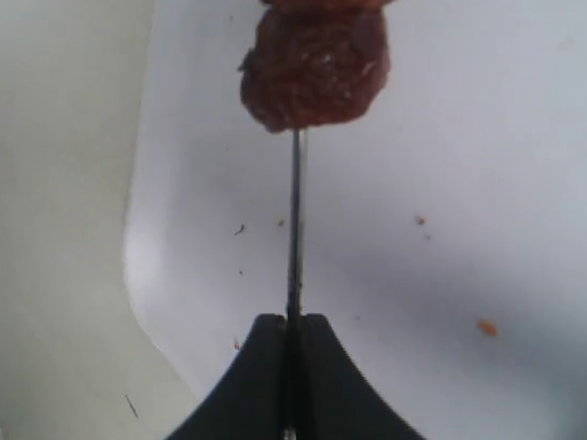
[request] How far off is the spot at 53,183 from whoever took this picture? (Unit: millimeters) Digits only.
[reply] 306
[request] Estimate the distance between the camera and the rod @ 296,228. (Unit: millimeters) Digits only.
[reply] 163
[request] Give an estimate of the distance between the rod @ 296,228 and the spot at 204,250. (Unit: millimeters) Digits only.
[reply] 53
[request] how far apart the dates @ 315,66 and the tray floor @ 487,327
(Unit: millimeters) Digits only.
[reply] 71
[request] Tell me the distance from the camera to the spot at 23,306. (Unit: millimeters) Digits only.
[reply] 378
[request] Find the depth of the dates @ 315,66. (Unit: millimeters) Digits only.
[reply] 95
